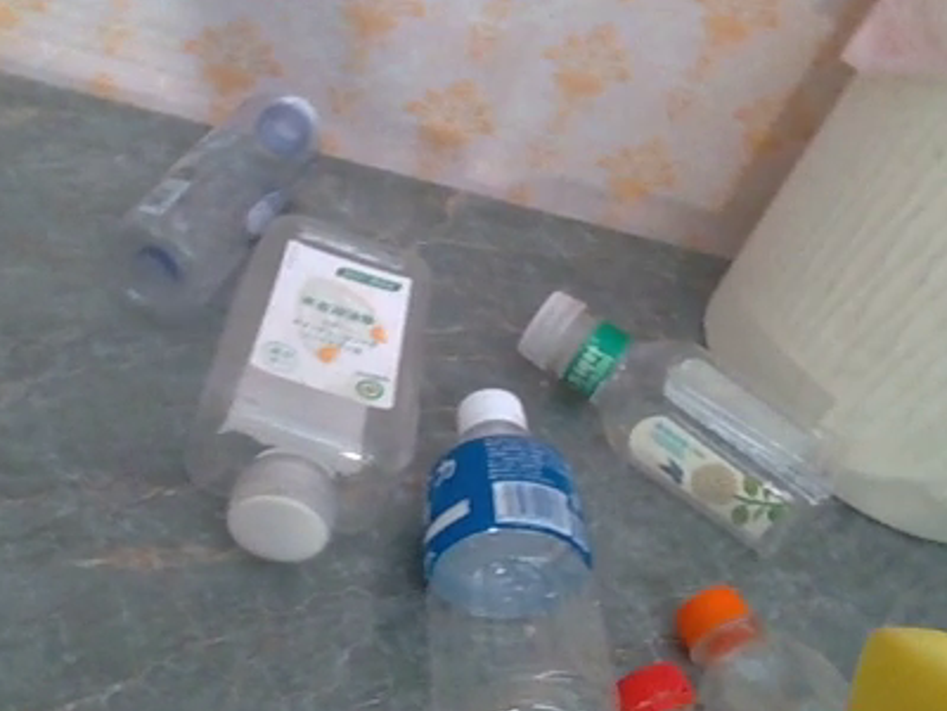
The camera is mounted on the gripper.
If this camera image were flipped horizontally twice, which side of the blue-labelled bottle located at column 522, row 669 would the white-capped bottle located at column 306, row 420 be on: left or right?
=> left
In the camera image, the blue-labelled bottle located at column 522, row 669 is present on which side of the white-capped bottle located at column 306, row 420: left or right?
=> right
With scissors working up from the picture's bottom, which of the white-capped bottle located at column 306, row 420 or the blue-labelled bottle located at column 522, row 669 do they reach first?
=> the blue-labelled bottle
